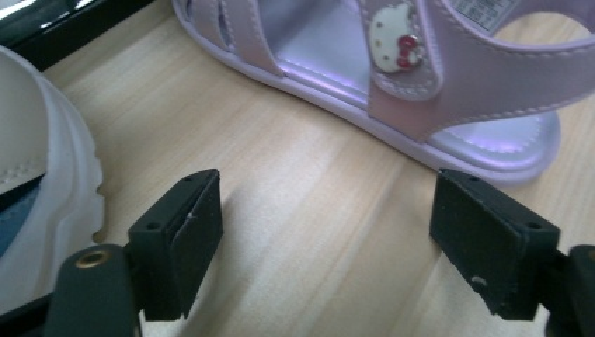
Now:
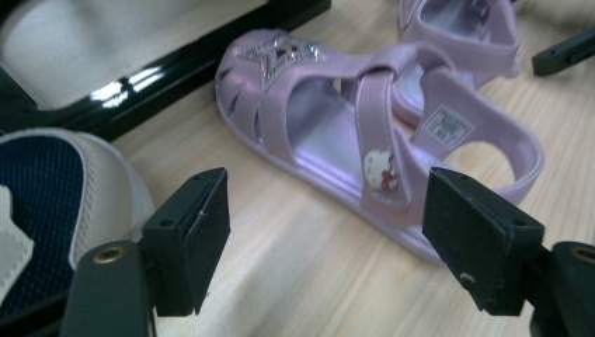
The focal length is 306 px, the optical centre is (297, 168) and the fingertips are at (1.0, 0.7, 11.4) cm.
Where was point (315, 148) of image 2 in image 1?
[305, 51]
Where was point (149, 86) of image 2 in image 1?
out of view
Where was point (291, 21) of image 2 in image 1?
out of view
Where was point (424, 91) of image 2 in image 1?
out of view
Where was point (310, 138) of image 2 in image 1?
[298, 39]
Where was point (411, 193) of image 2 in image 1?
[444, 69]
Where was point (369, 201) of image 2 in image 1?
[380, 103]
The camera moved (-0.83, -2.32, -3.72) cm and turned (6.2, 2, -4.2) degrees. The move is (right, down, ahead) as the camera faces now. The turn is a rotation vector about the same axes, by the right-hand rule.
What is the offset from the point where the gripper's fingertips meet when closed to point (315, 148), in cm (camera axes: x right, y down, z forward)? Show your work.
Match in image 1: (305, 51)
Lens distortion: small
Without the rotation = (305, 51) rotated by (-6.2, -2, 4.2) degrees = (301, 88)
Parallax in y = 88 - 148 = -60 px
Pixels from centre = 88 - 168 = -80 px
Depth = (focal length * move down - pixels from centre * move ahead) / parallax = (306 * (-2.32) - (-80) * (-3.72)) / (-60) = (-709.92 - 297.6) / (-60) = -1007.52 / (-60) = 16.8 cm
Right of the camera = (x - centre x) * depth / focal length = (315 - 297) * 16.8 / 306 = 1.0 cm
Down from the camera = (y - centre y) * depth / focal length = (148 - 168) * 16.8 / 306 = -1.1 cm
Offset = (right, down, depth) - fingertips = (1.0, -1.1, 16.8) - (1.0, 0.7, 11.4) = (0.0, -1.8, 5.4) cm
Is that point where the fingertips would close? no
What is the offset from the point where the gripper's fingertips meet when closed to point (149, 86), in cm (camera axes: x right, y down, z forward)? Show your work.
Match in image 1: out of view, so can't triangulate
Estimated depth: about 18.2 cm
Right of the camera: about -8.9 cm
Down from the camera: about -5.0 cm
Offset = (right, down, depth) - fingertips = (-8.9, -5.0, 18.2) - (1.0, 0.7, 11.4) = (-9.9, -5.7, 6.8) cm
Is that point where the fingertips would close? no
